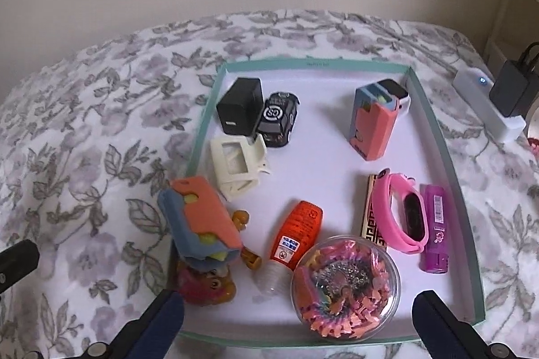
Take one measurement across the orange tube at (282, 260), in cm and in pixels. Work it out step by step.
True size ≈ 7.6 cm
Edge pixels: (264, 293), (315, 204)
Apparent size = √((315 - 264)² + (293 - 204)²) = 103 px
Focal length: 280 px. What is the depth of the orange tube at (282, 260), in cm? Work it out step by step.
Depth = focal length × true size / apparent size = 280 × 7.6 / 103 = 20.7 cm
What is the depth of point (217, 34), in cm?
39.0
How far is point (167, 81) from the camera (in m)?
0.335
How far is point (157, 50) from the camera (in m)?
0.387
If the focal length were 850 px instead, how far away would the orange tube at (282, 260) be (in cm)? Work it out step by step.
Depth = focal length × true size / apparent size = 850 × 7.6 / 103 = 62.7 cm
